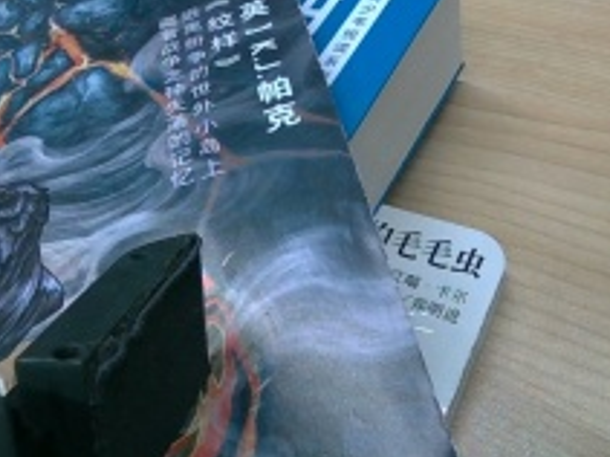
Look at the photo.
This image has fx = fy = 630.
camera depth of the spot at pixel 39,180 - 13.4 cm
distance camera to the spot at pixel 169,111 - 14.8 cm
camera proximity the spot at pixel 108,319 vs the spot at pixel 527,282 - the spot at pixel 108,319
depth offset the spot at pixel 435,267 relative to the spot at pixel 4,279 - 3.9 cm
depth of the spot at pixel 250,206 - 12.8 cm
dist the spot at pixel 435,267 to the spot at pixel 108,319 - 9.7 cm
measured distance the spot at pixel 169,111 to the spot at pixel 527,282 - 9.6 cm
